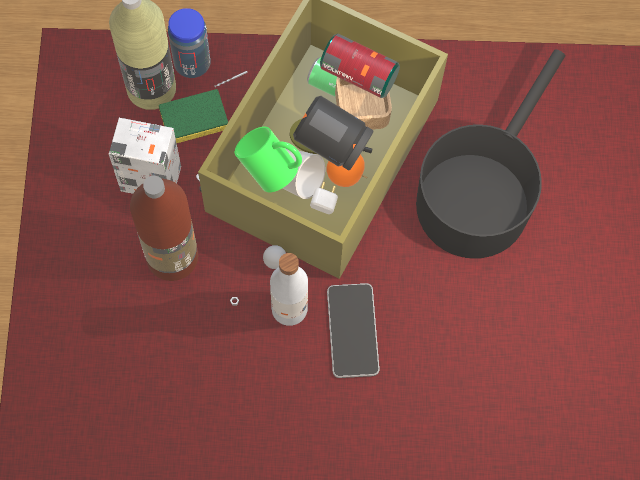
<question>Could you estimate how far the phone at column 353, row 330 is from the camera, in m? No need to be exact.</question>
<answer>Approximately 2.2m.</answer>
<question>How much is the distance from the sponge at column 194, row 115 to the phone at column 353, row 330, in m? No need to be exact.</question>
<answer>Approximately 0.5m.</answer>
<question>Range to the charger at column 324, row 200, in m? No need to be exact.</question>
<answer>Approximately 2.2m.</answer>
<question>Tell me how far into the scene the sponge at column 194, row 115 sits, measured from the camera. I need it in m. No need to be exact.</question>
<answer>Approximately 2.3m.</answer>
